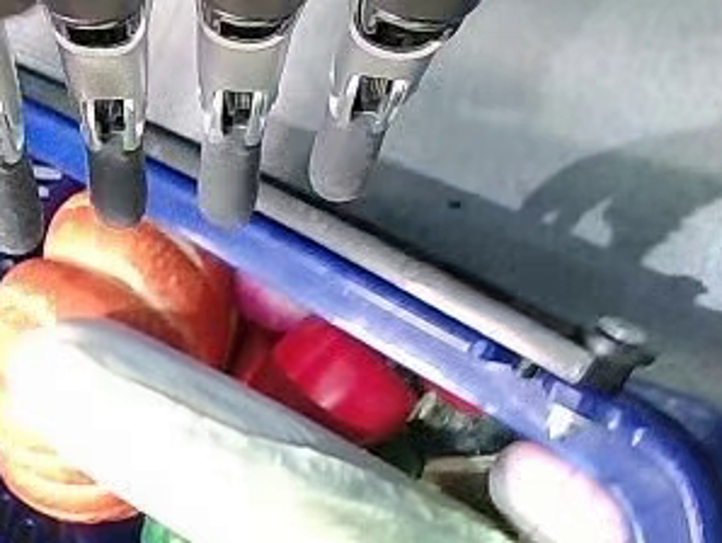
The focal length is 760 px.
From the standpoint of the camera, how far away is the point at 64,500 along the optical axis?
439 millimetres

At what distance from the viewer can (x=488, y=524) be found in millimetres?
397

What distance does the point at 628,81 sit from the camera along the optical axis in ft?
2.102

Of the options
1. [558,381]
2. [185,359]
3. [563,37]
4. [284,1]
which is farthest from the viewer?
[563,37]

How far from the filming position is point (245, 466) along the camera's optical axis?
1.166 ft

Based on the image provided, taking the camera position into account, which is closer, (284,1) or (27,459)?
(284,1)

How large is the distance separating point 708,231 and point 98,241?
1.387ft

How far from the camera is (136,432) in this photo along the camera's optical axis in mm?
348

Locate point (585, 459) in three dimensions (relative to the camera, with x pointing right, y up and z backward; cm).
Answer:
(7.0, -6.1, -26.3)

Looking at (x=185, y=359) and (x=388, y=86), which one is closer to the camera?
(x=388, y=86)

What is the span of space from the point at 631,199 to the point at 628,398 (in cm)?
39.7

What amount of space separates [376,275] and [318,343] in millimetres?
160

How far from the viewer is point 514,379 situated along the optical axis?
264 millimetres

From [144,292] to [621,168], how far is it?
372 mm

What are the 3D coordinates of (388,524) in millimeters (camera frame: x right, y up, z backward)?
(15, -121, -368)

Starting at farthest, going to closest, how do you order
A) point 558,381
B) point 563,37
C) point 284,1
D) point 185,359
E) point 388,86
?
point 563,37 > point 185,359 > point 558,381 > point 388,86 > point 284,1

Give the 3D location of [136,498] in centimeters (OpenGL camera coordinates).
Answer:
(-10.7, -11.0, -35.5)

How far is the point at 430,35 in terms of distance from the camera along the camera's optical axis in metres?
0.151

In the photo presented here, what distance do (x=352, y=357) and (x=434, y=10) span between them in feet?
0.997

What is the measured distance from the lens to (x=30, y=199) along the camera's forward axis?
154mm

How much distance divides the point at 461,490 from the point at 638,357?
0.642 feet

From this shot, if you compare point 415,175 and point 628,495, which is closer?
point 628,495

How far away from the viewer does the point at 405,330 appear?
0.898 ft
